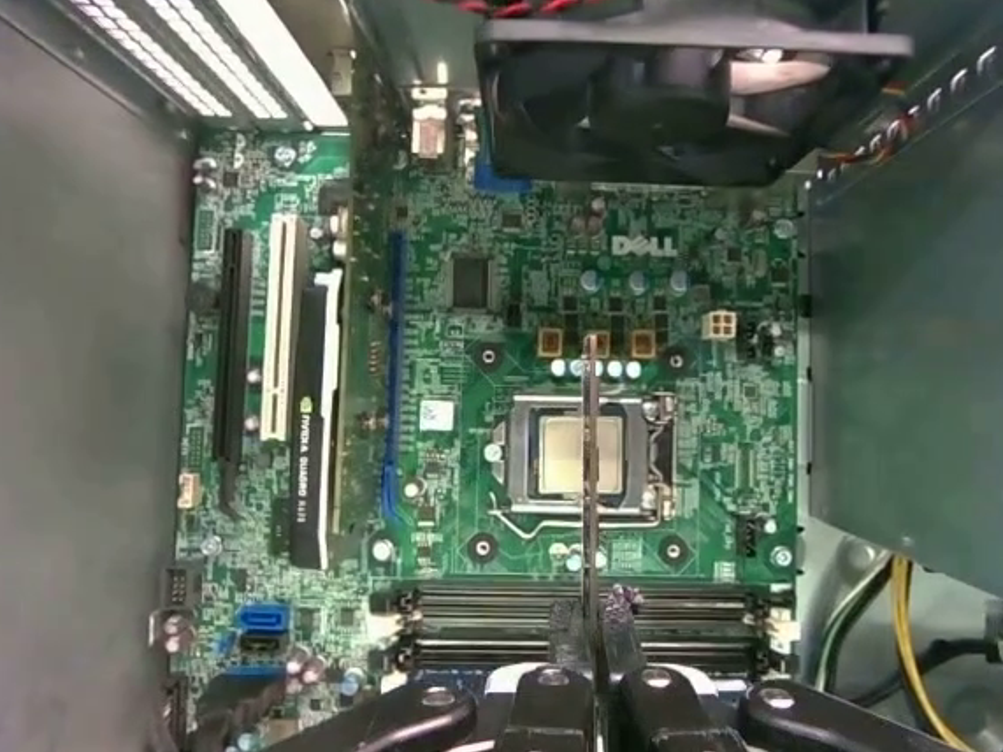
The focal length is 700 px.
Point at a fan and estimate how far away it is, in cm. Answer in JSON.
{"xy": [708, 85], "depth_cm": 17.2}
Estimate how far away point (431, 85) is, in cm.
24.5
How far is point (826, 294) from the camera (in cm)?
27.7
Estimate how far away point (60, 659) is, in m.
0.21
